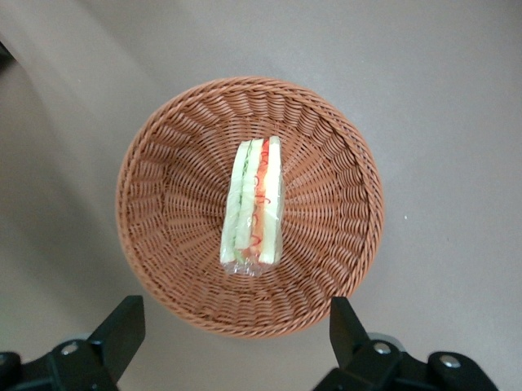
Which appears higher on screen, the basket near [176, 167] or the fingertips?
The basket near [176, 167] is higher in the picture.

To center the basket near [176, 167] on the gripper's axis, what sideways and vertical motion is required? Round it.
Go 4 in left and 2 in up.

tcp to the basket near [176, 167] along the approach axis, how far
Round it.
9 in more.

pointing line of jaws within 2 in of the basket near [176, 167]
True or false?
false

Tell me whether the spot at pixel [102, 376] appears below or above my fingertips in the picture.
The spot at pixel [102, 376] appears below the fingertips in the picture.

